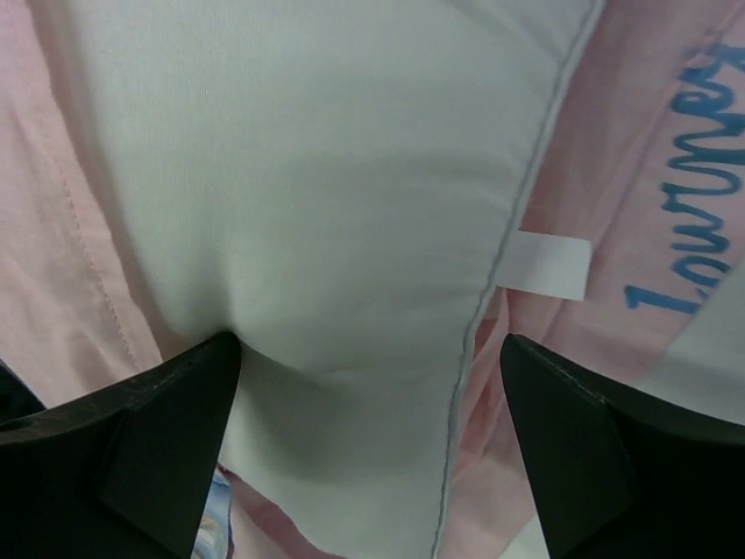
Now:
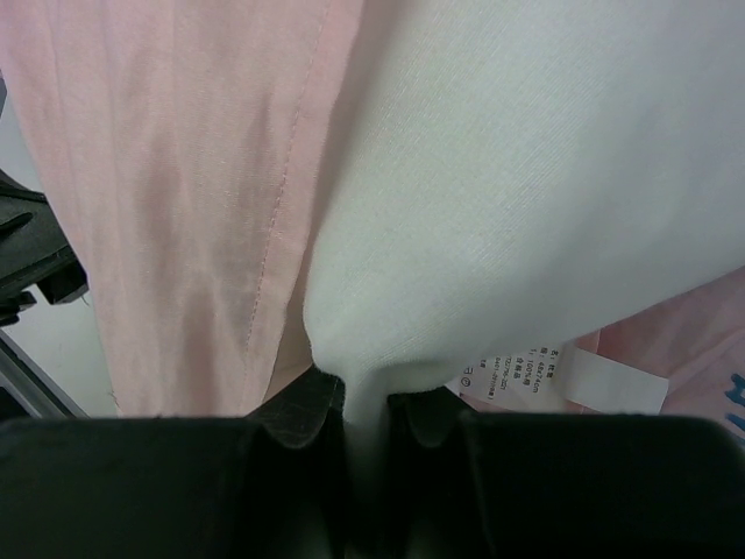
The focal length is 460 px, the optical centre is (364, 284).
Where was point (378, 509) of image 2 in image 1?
moved
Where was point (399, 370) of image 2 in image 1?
moved
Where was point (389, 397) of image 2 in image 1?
on the gripper
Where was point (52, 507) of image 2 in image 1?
on the gripper
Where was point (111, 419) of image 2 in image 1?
on the gripper
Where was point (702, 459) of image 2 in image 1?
on the gripper
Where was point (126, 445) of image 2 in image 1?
on the gripper
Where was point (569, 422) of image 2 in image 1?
on the gripper
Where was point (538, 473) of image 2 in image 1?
on the gripper
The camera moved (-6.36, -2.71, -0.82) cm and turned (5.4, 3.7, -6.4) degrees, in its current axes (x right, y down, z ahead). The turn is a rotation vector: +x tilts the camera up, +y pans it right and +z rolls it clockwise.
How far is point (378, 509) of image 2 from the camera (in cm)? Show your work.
In image 1: it moved, so can't triangulate
Depth ≈ 9.2 cm
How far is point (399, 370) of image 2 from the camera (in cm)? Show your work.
In image 1: it moved, so can't triangulate
Depth ≈ 9.5 cm
